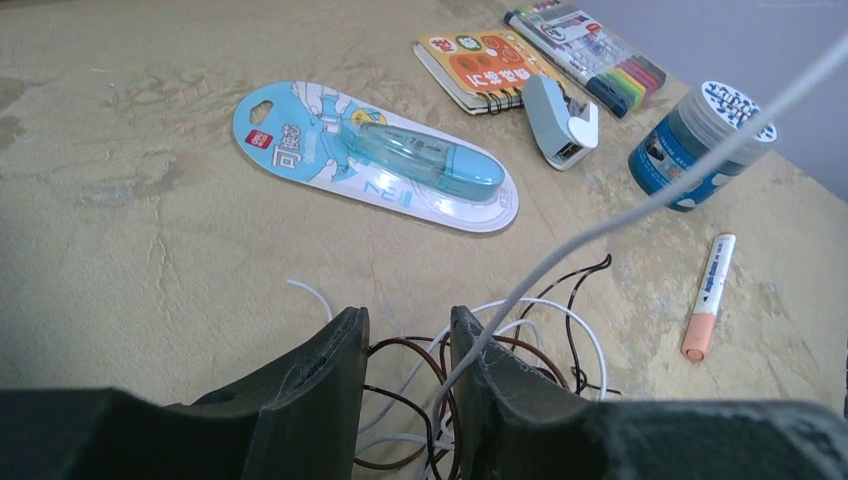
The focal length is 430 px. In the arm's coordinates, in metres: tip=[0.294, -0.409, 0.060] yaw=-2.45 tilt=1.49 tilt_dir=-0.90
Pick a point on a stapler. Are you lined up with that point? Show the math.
Stapler: pixel (563, 120)
Spot straight below the gripper: (379, 366)
Gap right in the picture: about 0.103 m
Gap up in the picture: about 0.167 m
Picture right, in the arm's axes = (cos(yaw), sin(yaw)) = (cos(-2.45), sin(-2.45)) = (-0.770, -0.638)
Picture up, in the arm's axes = (-sin(yaw), cos(yaw)) = (0.638, -0.770)
Move = gap right * picture right + gap up * picture up = 0.103 * (-0.770, -0.638) + 0.167 * (0.638, -0.770) = (0.027, -0.194) m
New position = tip + move = (0.294, -0.409) + (0.027, -0.194) = (0.321, -0.603) m
Distance to move = sqrt(0.027^2 + (-0.194)^2) = 0.196 m
Lined up (within 0.02 m)? 0.196 >= 0.02, so no
